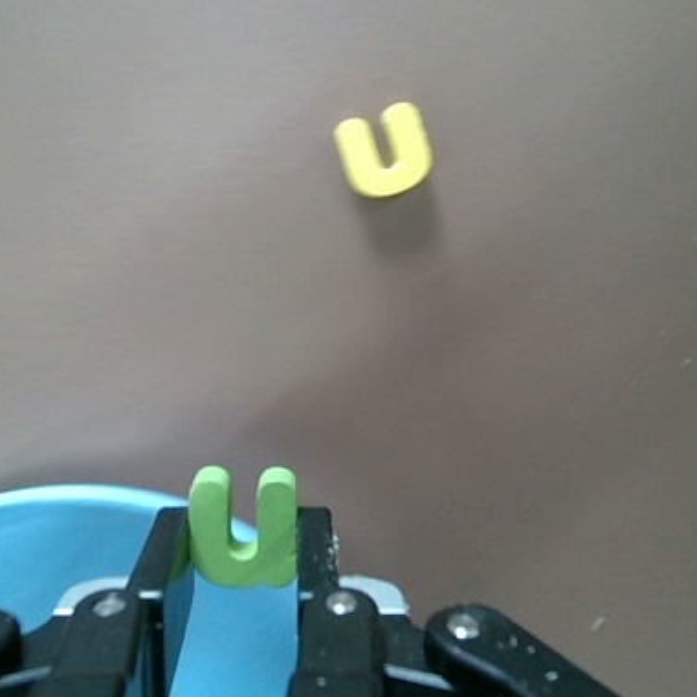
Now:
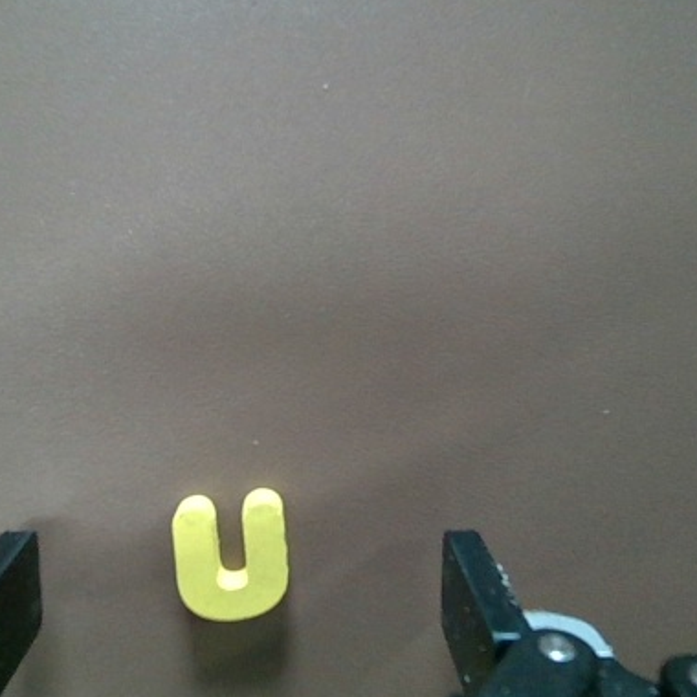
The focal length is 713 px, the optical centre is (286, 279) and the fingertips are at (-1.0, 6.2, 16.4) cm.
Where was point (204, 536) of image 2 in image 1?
[362, 143]
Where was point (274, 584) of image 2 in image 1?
[421, 161]
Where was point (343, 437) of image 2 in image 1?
[447, 53]
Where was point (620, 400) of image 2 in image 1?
out of view
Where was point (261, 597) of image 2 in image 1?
[413, 172]
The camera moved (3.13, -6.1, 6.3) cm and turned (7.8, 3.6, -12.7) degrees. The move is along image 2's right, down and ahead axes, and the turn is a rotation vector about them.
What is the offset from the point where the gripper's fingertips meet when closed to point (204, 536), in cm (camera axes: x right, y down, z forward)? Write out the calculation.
Same point in image 1: (362, 143)
Lens distortion: small
With the camera's turn undone = (362, 143) rotated by (-7.8, -3.6, 12.7) degrees = (333, 256)
Parallax in y = 256 - 536 = -280 px
Pixels from centre = 256 - 279 = -23 px
Depth = (focal length × move down - pixels from centre × move ahead) / parallax = (713 × (-6.1) - (-23) × 6.3) / (-280) = (-4349.3 - (-144.9)) / (-280) = -4204.4 / (-280) = 15.0 cm
Right of the camera = (x - centre x) × depth / focal length = (204 - 286) × 15.0 / 713 = -1.7 cm
Down from the camera = (y - centre y) × depth / focal length = (536 - 279) × 15.0 / 713 = 5.4 cm
From the fingertips = (right, down, depth) - fingertips = (-1.7, 5.4, 15.0) - (-1.0, 6.2, 16.4) = (-0.7, -0.8, -1.4) cm
Would the fingertips close on that exact spot? yes
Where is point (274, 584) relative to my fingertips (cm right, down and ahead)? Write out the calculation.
Same point in image 1: (421, 161)
Lens distortion: small
With the camera's turn undone = (421, 161) rotated by (-7.8, -3.6, 12.7) degrees = (386, 286)
Parallax in y = 286 - 584 = -298 px
Pixels from centre = 286 - 279 = 7 px
Depth = (focal length × move down - pixels from centre × move ahead) / parallax = (713 × (-6.1) - 7 × 6.3) / (-298) = (-4349.3 - 44.1) / (-298) = -4393.4 / (-298) = 14.7 cm
Right of the camera = (x - centre x) × depth / focal length = (274 - 286) × 14.7 / 713 = -0.2 cm
Down from the camera = (y - centre y) × depth / focal length = (584 - 279) × 14.7 / 713 = 6.3 cm
From the fingertips = (right, down, depth) - fingertips = (-0.2, 6.3, 14.7) - (-1.0, 6.2, 16.4) = (0.8, 0.1, -1.7) cm
Would the fingertips close on that exact spot? yes
